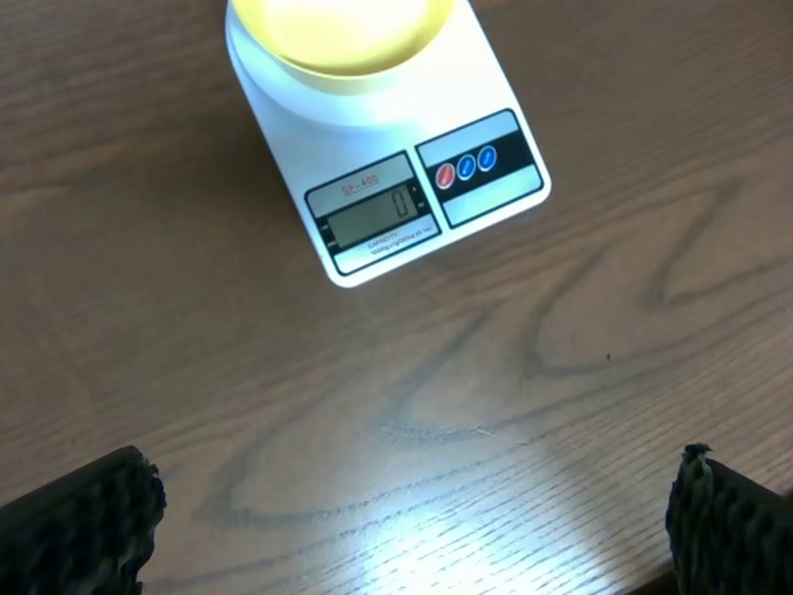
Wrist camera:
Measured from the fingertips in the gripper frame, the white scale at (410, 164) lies 0.6 cm left, 0.1 cm up and 25.8 cm forward.
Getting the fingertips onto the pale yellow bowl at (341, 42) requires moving 4.6 cm left, 6.9 cm up and 27.1 cm forward.
